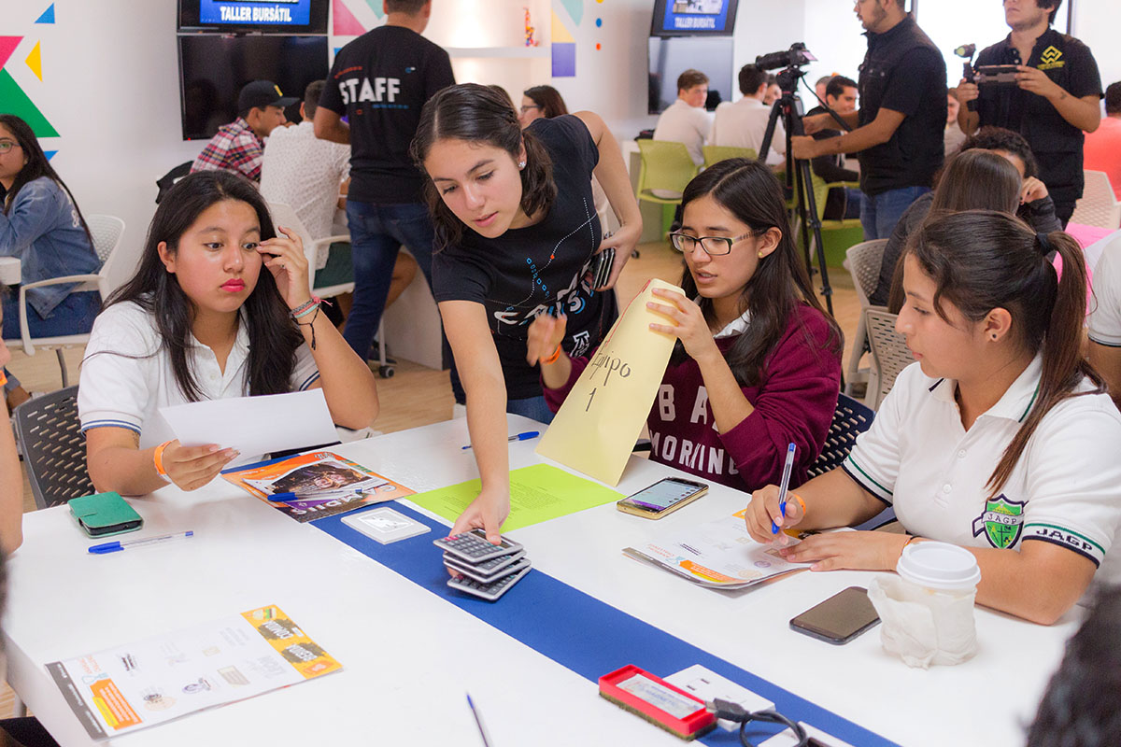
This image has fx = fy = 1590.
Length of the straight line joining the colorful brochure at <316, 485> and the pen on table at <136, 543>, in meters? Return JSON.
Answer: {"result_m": 0.31}
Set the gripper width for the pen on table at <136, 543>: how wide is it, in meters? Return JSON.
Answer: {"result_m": 0.01}
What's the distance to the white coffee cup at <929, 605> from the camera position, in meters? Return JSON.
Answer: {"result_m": 1.87}
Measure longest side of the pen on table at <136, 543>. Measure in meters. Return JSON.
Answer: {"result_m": 0.15}
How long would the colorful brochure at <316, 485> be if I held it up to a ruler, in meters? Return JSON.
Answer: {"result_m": 0.29}
